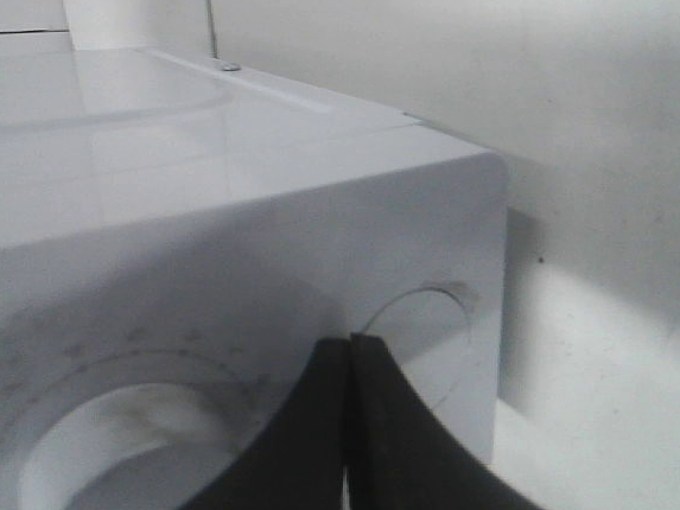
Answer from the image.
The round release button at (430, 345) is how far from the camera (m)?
I'd say 0.141 metres.
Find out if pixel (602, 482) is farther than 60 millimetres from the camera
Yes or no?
yes
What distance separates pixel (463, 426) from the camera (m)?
About 0.160 metres.
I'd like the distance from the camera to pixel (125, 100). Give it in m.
Roughly 0.195 metres from the viewpoint.
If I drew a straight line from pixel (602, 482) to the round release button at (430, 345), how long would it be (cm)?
Just about 6.2 centimetres.
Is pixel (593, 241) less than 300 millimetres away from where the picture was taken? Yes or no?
yes
